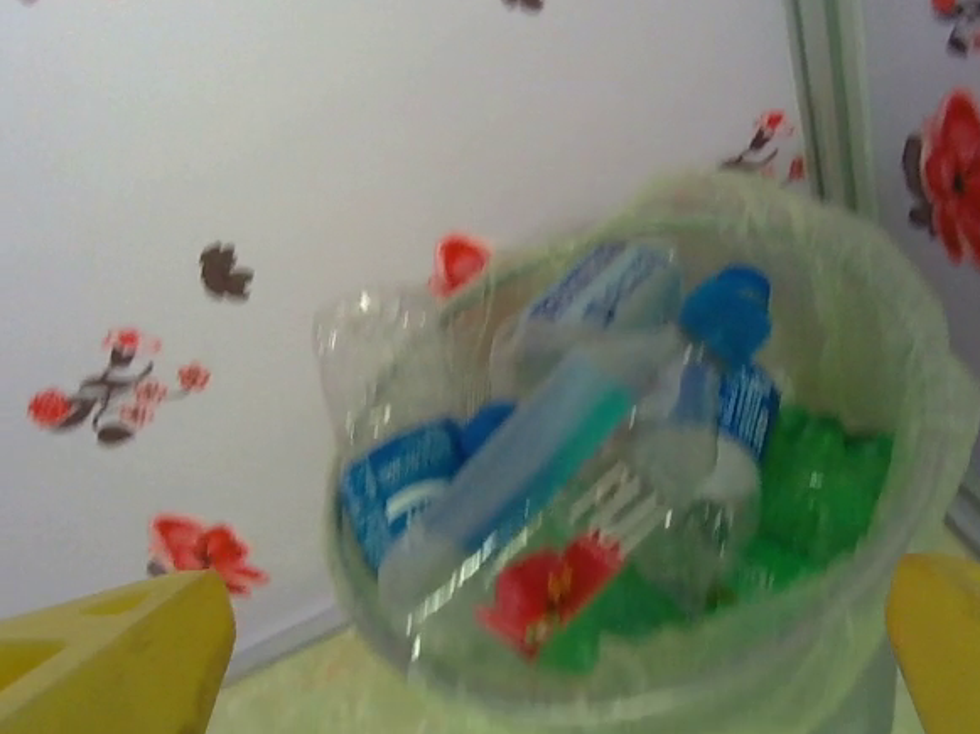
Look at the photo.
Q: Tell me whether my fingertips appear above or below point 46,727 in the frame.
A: above
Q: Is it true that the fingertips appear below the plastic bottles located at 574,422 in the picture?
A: yes
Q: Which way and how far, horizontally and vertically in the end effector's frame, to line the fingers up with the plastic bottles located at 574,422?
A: 0.01 metres to the right / 0.05 metres down
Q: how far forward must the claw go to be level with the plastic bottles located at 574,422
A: 0.13 metres
